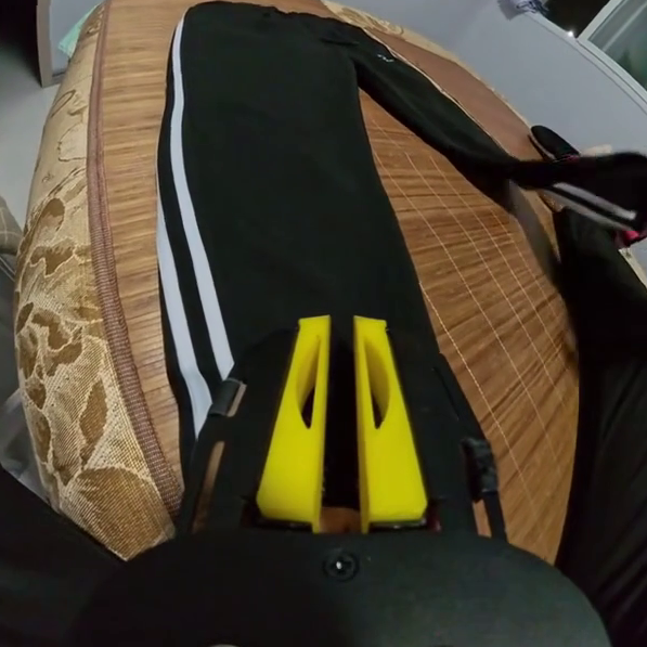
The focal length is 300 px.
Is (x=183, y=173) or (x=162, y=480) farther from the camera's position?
(x=183, y=173)

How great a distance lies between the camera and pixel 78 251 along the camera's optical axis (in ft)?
0.665

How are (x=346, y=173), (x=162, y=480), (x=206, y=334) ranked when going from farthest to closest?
(x=346, y=173) > (x=206, y=334) > (x=162, y=480)

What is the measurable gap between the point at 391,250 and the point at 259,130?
8.40 inches

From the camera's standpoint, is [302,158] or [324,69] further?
[324,69]

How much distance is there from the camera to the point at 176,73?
0.328m

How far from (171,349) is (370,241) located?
0.712 feet

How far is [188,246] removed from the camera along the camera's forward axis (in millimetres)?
232

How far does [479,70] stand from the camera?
1.288 metres

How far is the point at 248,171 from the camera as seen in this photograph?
287mm

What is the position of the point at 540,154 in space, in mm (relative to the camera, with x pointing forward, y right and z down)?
(906, 842, -671)

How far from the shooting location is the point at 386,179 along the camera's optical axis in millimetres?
391

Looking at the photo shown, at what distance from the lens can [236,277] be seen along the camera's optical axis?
236 millimetres

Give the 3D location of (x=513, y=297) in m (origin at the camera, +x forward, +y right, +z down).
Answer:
(0.387, 0.271, -0.038)

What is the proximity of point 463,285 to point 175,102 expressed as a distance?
1.416 ft

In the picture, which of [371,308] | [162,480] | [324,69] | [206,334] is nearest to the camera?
[162,480]

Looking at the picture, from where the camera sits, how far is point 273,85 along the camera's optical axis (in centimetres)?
37.2

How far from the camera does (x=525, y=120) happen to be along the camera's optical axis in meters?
1.166

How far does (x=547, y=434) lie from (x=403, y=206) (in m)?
0.349

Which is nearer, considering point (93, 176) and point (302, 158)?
point (93, 176)

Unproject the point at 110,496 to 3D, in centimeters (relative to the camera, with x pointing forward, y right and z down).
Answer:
(15.0, -13.9, 11.0)

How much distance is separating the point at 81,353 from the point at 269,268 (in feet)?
0.527

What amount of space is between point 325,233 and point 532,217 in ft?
1.789
